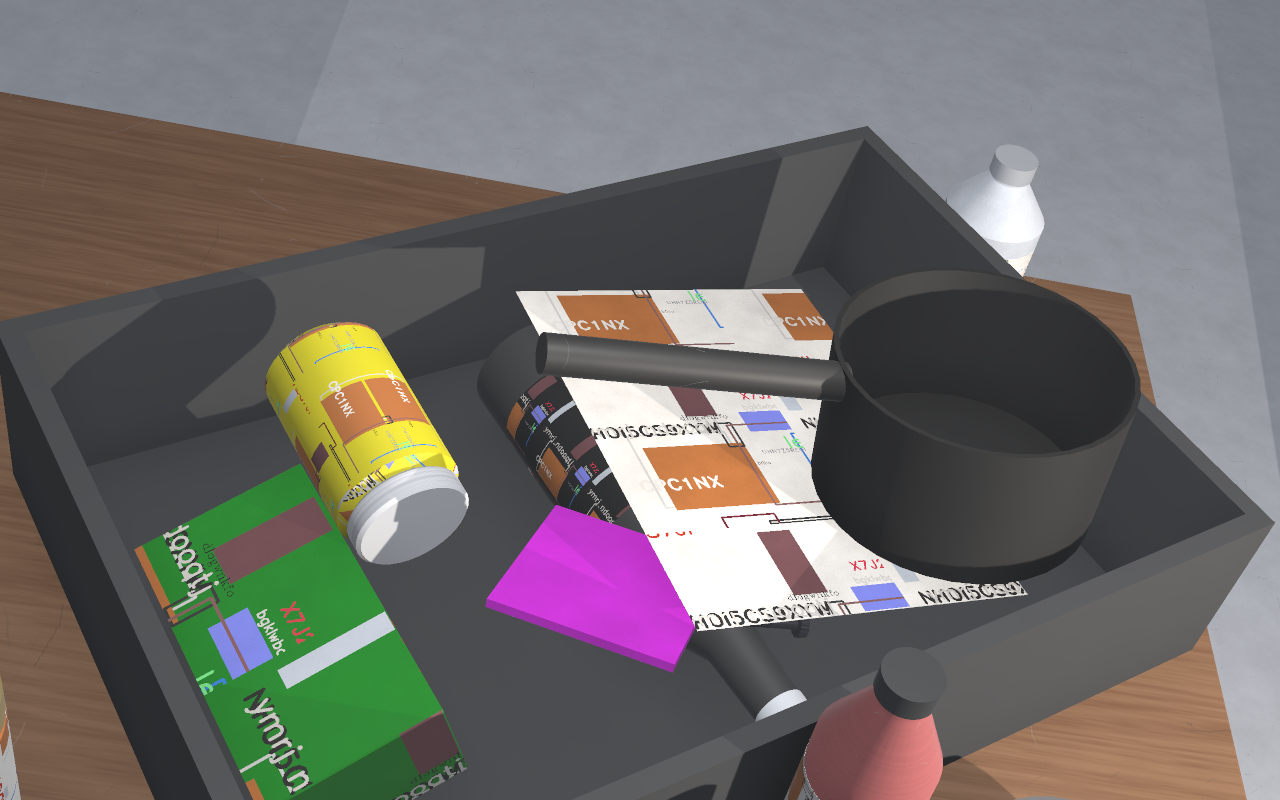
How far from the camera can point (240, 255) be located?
114.2 cm

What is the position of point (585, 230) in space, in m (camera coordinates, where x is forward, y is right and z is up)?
(1.071, -0.035, 0.109)

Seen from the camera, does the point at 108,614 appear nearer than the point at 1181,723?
Yes

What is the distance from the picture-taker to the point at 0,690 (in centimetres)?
73.7

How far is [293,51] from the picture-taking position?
2.698 meters

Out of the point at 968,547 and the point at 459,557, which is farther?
the point at 459,557

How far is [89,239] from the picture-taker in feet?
3.700

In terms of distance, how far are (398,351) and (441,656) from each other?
22.1 centimetres

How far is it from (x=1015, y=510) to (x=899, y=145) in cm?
200.4

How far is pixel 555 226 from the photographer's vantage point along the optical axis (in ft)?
3.456

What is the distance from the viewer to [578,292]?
3.490ft

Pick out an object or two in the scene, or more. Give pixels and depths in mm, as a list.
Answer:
- tile [596,589]: 865 mm
- jar [366,442]: 849 mm

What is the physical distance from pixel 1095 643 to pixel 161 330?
0.554m

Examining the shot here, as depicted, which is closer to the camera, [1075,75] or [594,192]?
[594,192]

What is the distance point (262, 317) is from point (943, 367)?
41.2 centimetres

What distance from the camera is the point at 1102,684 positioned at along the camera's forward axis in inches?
38.81

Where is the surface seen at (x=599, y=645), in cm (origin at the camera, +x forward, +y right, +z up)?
(83.2, -2.0, -12.3)

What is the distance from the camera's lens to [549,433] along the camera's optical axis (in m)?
0.981
